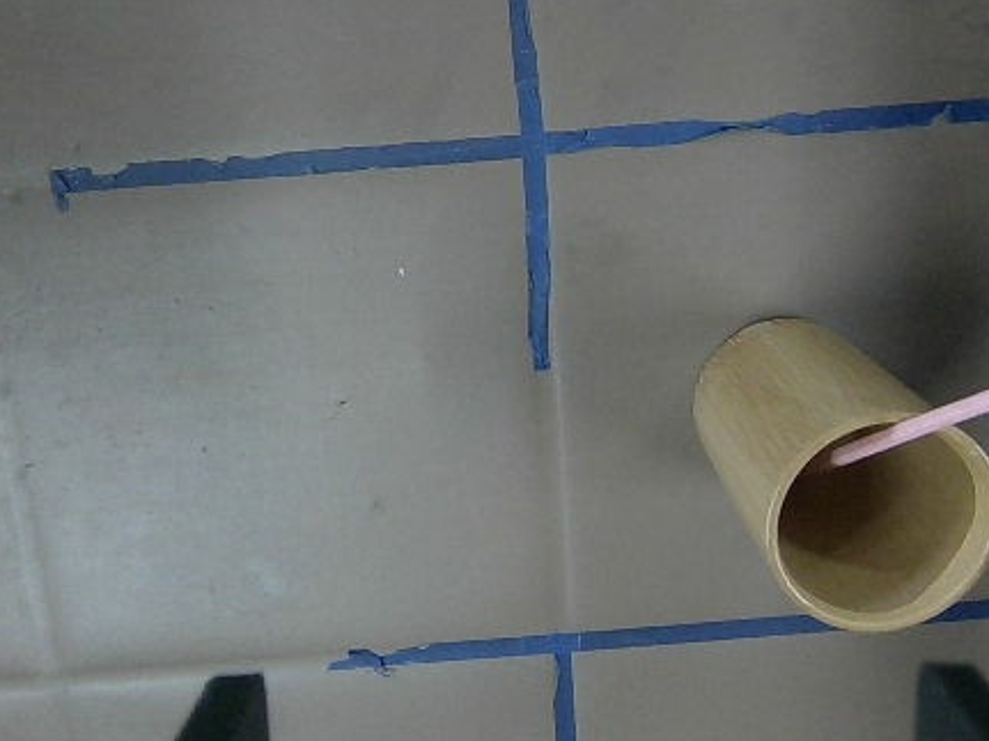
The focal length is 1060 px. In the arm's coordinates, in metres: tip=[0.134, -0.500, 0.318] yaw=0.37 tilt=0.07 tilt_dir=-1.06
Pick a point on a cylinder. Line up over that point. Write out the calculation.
Cylinder: at (882, 540)
Spot straight below the gripper: (528, 321)
Offset right in the picture ≈ 0.135 m
Offset up in the picture ≈ -0.077 m
Picture right, in the arm's axes = (cos(yaw), sin(yaw)) = (cos(0.37), sin(0.37)) = (0.932, 0.362)
Picture up, in the arm's axes = (-sin(yaw), cos(yaw)) = (-0.362, 0.932)
Move = offset right * picture right + offset up * picture up = 0.135 * (0.932, 0.362) + (-0.077) * (-0.362, 0.932) = (0.154, -0.023) m
New position = tip + move = (0.134, -0.500) + (0.154, -0.023) = (0.288, -0.523) m
Length of the move = sqrt(0.154^2 + (-0.023)^2) = 0.156 m
Lined up already (within 0.02 m)? 0.156 >= 0.02, so no
